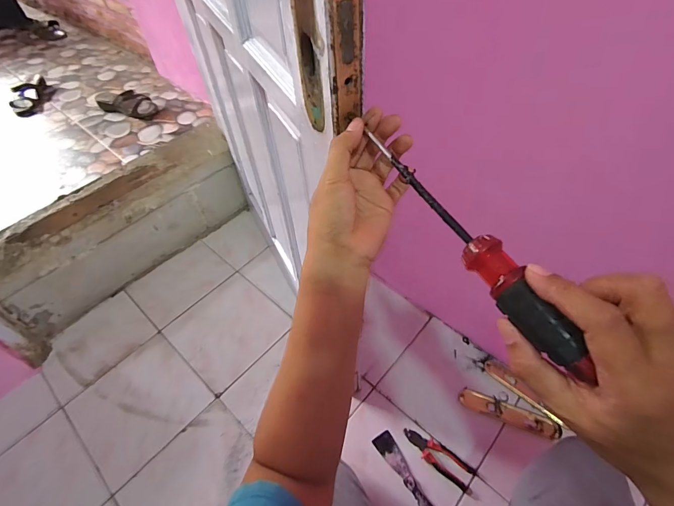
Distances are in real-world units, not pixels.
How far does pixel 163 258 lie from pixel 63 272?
300mm

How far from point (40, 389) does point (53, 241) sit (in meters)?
0.429

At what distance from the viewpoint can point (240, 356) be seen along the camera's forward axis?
1.051 m

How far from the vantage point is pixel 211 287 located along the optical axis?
1242 mm

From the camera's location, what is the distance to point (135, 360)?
106.9cm

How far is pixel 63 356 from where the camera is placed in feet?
3.583

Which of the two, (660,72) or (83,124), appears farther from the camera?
(83,124)

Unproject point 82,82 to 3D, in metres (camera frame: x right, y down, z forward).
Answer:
(-1.054, -0.705, 1.494)

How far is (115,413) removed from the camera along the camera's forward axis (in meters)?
0.981

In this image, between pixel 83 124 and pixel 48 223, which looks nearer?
pixel 48 223

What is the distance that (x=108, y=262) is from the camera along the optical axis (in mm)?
1169

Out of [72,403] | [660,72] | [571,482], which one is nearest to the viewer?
[660,72]

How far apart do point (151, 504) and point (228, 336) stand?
43.3cm

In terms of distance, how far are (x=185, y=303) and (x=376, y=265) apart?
2.136ft

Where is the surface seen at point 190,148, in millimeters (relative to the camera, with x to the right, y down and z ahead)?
(-496, -354, 1226)

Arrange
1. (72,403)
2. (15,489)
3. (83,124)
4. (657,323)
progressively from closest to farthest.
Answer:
(657,323), (15,489), (72,403), (83,124)

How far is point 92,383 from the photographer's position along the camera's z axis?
1.045 m

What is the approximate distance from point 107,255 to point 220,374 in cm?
53.7

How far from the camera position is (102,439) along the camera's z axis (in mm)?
938

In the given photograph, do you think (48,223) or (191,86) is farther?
(191,86)

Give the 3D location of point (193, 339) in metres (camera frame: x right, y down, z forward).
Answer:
(-0.442, 0.267, 1.112)

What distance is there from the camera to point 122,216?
1.114m

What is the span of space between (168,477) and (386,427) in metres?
0.548
